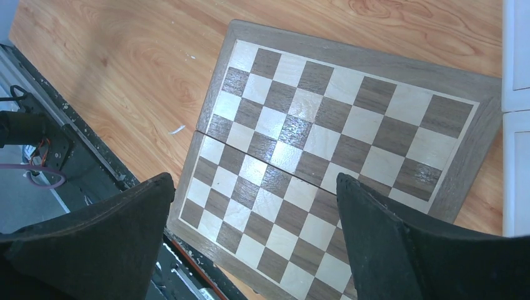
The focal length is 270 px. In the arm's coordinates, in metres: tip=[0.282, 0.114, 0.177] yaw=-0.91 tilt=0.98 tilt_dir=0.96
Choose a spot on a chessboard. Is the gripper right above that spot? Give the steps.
Chessboard: pixel (322, 109)
Going straight down, the gripper lands at: (312, 170)
Error right in the picture ≈ 0.012 m
Error up in the picture ≈ 0.063 m
Picture right, in the arm's axes = (cos(yaw), sin(yaw)) = (cos(-0.91), sin(-0.91)) = (0.614, -0.790)
Picture up, in the arm's axes = (-sin(yaw), cos(yaw)) = (0.790, 0.614)
Move = error right * picture right + error up * picture up = 0.012 * (0.614, -0.790) + 0.063 * (0.790, 0.614) = (0.057, 0.029) m
New position = tip + move = (0.282, 0.114) + (0.057, 0.029) = (0.339, 0.143) m
Length of the move = sqrt(0.057^2 + 0.029^2) = 0.064 m
Lined up (within 0.02 m)? 0.064 >= 0.02, so no
